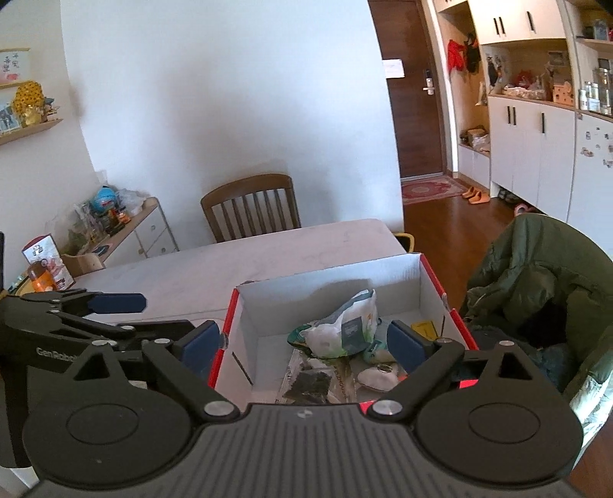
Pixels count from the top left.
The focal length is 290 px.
Q1. Which of the box located at (326, 281) and the surface at (245, 110) is at the greater distance from the camera?
A1. Comparing the surface at (245, 110) and the box located at (326, 281), the more distant object is the surface at (245, 110).

Q2. Say which is nearer to the lens: the surface at (482, 342) or the surface at (421, 318).
A2. Of the surface at (482, 342) and the surface at (421, 318), the shallower in depth is the surface at (421, 318).

Q3. What depth would a depth sensor at the camera report for the surface at (215, 46)?
A3. Measured from the camera, the surface at (215, 46) is 1.031 m away.

Q4. In terms of distance to the camera, which is greater: the surface at (408, 72) or the surface at (353, 201)?
A4. Of the two, the surface at (408, 72) and the surface at (353, 201), the farther is the surface at (408, 72).

Q5. How far from the camera would you say the surface at (532, 304) is?
A5. From the lens, the surface at (532, 304) is about 0.512 m away.

Q6. Taking depth into account, what's the distance between the box located at (326, 281) and the surface at (408, 72)?
A6. The direct distance between the box located at (326, 281) and the surface at (408, 72) works out to 2.949 m.

